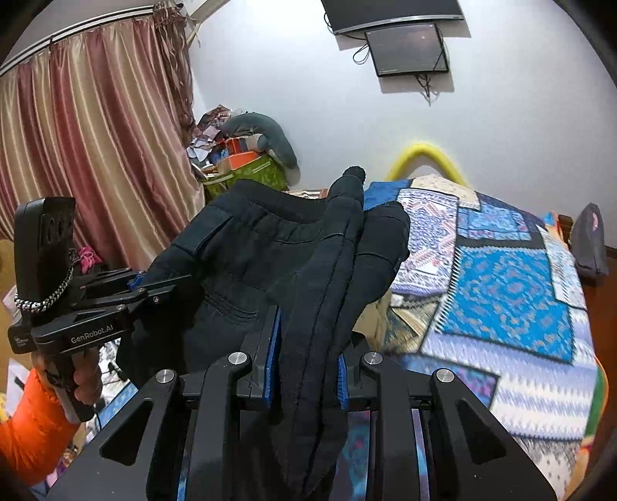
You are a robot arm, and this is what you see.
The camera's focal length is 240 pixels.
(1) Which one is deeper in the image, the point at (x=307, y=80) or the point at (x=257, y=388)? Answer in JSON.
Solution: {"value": "point at (x=307, y=80)"}
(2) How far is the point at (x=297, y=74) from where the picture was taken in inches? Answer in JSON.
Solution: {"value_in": 47.8}
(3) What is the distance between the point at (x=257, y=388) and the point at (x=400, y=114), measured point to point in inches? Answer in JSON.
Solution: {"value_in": 56.4}
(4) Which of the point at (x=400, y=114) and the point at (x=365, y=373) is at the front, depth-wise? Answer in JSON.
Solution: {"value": "point at (x=365, y=373)"}
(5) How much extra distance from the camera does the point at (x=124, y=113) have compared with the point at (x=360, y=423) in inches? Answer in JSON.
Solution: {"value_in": 35.4}
